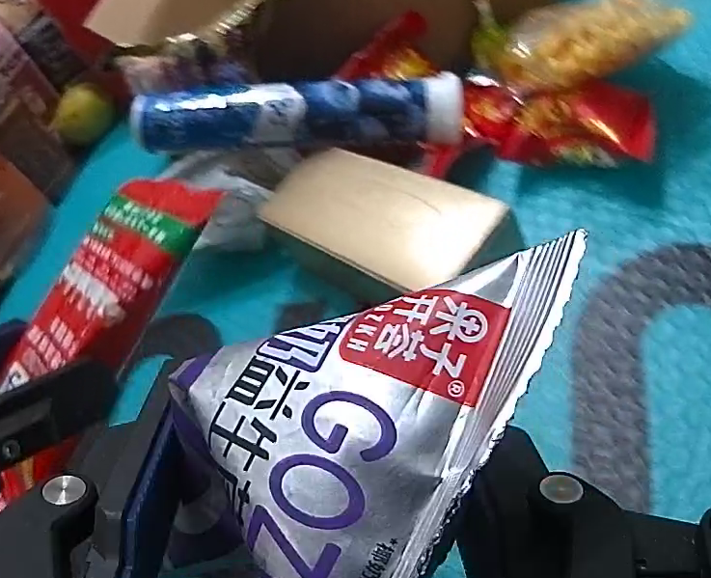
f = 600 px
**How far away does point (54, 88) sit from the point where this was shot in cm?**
50.7cm

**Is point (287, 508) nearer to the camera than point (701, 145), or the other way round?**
Point (287, 508)

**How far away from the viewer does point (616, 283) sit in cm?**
19.8cm

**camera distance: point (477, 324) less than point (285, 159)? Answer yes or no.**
Yes

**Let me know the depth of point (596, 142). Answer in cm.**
21.3cm

